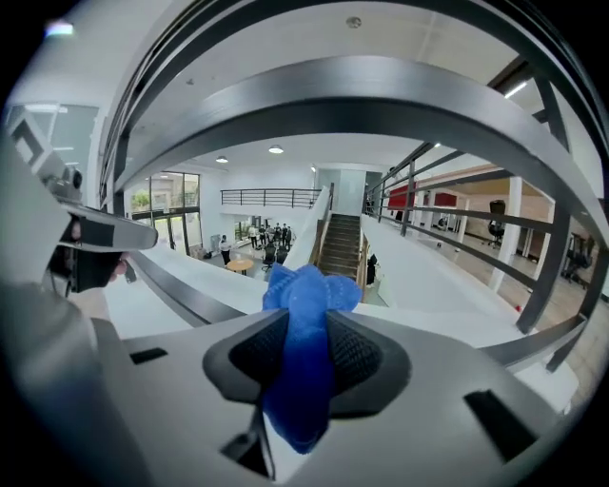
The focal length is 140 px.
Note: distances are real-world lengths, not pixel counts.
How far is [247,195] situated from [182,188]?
3.261 m

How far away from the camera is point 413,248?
40.66 inches

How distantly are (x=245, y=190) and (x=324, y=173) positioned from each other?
4.251m

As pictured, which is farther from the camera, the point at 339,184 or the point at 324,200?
the point at 339,184

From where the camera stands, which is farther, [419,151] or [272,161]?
[272,161]

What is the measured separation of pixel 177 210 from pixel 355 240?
7.736 metres

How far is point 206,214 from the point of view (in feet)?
21.840

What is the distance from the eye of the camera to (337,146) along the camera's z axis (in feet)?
16.101

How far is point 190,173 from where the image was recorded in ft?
17.523

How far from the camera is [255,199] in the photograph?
6.763 metres

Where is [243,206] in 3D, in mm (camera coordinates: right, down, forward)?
(-3380, -1683, 6924)

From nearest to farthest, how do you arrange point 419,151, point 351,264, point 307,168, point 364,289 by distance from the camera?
point 419,151 → point 364,289 → point 351,264 → point 307,168

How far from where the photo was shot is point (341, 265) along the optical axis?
160.59 inches

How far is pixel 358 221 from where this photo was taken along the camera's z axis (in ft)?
16.926

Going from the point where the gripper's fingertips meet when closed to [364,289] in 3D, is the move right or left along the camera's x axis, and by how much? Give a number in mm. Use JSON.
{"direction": "right", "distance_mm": 1257}

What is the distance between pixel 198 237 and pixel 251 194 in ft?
12.019

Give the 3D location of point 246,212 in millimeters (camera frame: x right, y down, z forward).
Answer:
(-3139, -1367, 6899)

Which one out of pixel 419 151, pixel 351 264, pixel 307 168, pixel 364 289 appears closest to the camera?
pixel 419 151

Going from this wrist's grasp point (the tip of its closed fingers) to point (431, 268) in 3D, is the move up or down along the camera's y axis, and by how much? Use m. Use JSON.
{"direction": "down", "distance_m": 0.133}

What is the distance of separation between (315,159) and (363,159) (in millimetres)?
1954

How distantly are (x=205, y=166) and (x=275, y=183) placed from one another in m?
3.868

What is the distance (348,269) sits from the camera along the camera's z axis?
3.965m

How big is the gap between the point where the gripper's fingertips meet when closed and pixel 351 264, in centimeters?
420.7

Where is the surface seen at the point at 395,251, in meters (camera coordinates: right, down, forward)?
(0.944, 0.135, 1.394)

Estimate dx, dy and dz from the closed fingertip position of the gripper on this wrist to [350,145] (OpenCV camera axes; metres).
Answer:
(1.633, -3.653, 4.629)

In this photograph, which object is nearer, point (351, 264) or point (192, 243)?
point (351, 264)

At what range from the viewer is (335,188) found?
6963 mm
